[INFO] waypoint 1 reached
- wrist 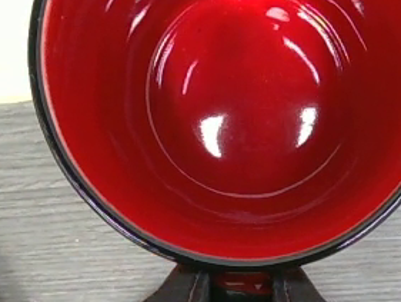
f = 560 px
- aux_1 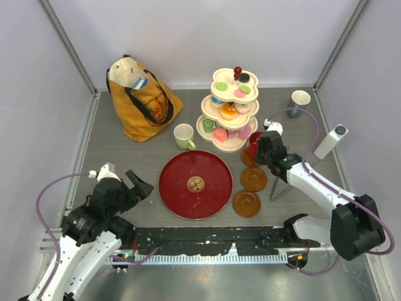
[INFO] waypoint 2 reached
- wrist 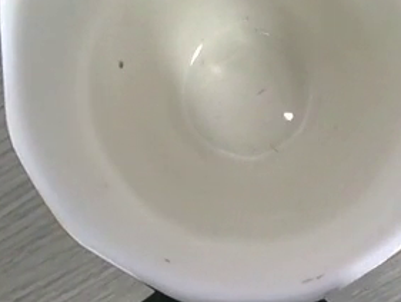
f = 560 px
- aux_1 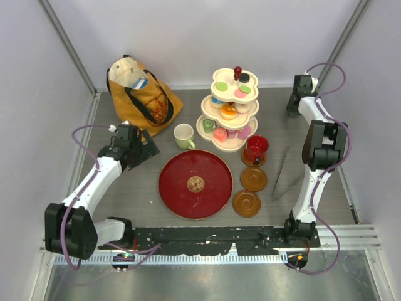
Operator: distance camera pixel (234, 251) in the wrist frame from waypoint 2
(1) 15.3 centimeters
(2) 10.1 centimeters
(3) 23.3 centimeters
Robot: (2)
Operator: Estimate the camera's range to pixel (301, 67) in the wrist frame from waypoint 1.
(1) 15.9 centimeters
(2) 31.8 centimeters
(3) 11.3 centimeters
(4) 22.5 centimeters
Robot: (1)
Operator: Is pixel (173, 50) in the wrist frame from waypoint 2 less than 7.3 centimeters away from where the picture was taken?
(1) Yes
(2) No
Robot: (2)
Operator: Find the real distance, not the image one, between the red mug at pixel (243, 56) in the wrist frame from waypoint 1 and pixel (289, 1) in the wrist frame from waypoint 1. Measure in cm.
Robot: 2.0 centimeters
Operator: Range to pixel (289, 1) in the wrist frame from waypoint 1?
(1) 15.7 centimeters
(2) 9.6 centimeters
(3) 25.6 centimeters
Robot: (1)
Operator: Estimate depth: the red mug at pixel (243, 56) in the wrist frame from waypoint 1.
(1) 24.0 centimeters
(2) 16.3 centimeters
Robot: (2)
